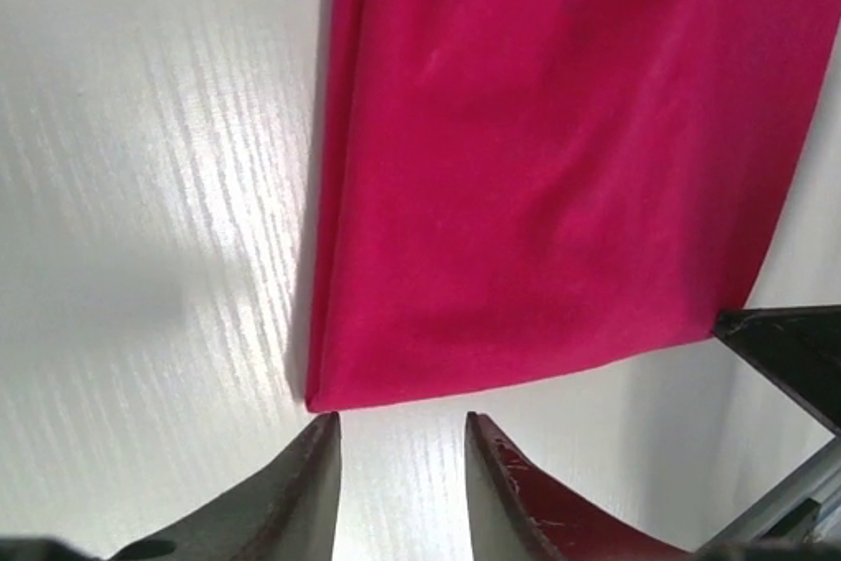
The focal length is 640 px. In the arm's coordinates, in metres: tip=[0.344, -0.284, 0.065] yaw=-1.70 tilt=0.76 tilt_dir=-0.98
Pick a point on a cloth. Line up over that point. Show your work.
Cloth: at (565, 132)
Where the gripper would land: (295, 347)
Gap right in the image ≈ 0.099 m
Gap up in the image ≈ 0.056 m
Image right, in the arm's axes = (cos(yaw), sin(yaw)) = (cos(-1.70), sin(-1.70)) = (-0.129, -0.992)
Image up, in the arm's axes = (-sin(yaw), cos(yaw)) = (0.992, -0.129)
Move = gap right × image right + gap up × image up = 0.099 × (-0.129, -0.992) + 0.056 × (0.992, -0.129) = (0.043, -0.105) m
Goal = tip + move = (0.344, -0.284) + (0.043, -0.105) = (0.387, -0.389) m
Length of the move = √(0.043² + (-0.105)²) = 0.113 m
Already lined up (within 0.02 m)? 0.113 ≥ 0.02, so no
